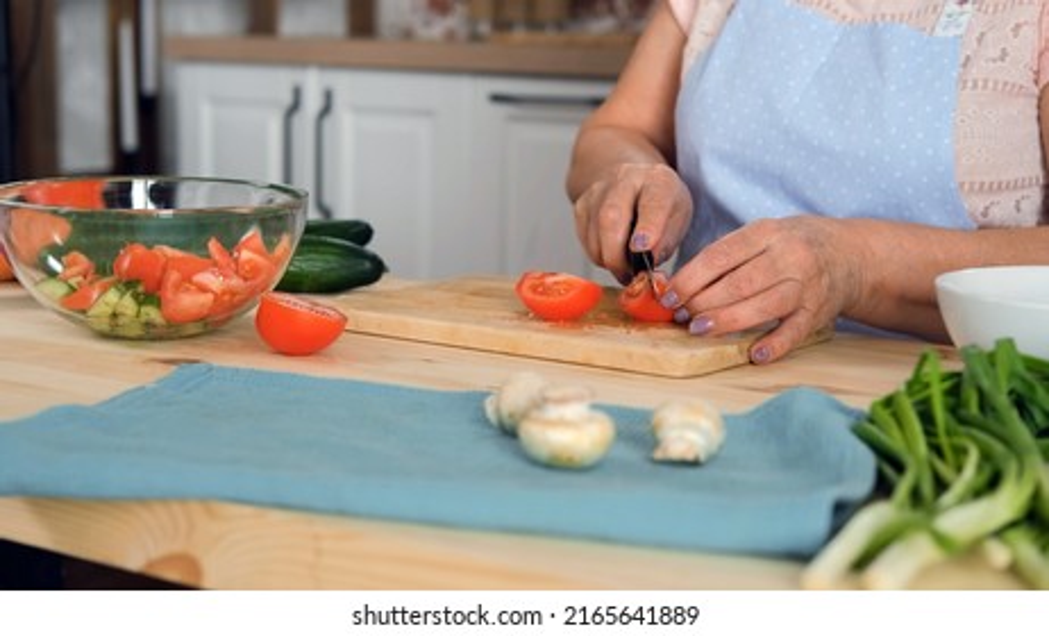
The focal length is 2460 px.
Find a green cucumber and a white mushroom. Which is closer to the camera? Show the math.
Green cucumber: at (330, 266), depth ≈ 203.5 cm
White mushroom: at (566, 430), depth ≈ 140.2 cm
Compare the depths: 140.2 < 203.5
Closer: white mushroom
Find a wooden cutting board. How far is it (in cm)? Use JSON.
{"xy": [534, 337], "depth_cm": 178.3}
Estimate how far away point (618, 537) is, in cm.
134.6
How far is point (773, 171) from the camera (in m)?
2.147
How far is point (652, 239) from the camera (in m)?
1.917
